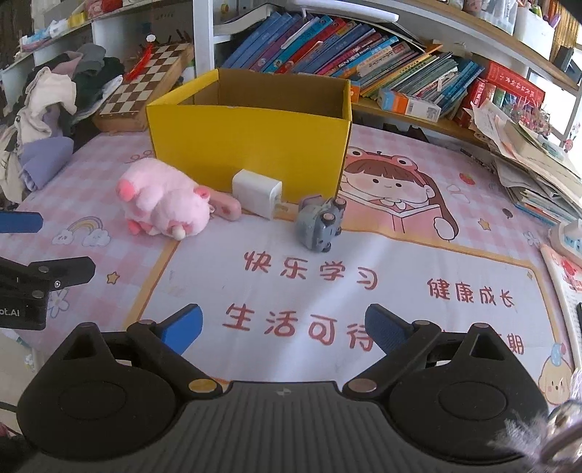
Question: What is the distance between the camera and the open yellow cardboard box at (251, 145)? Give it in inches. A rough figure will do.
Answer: 11 inches

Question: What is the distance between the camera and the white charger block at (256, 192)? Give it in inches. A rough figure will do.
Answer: 11 inches

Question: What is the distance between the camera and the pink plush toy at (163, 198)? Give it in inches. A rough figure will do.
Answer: 10 inches

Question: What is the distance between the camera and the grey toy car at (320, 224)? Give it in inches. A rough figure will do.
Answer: 10 inches

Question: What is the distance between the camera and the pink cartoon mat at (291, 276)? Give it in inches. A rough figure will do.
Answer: 10 inches

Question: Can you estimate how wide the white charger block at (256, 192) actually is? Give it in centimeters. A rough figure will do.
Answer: 6 centimeters

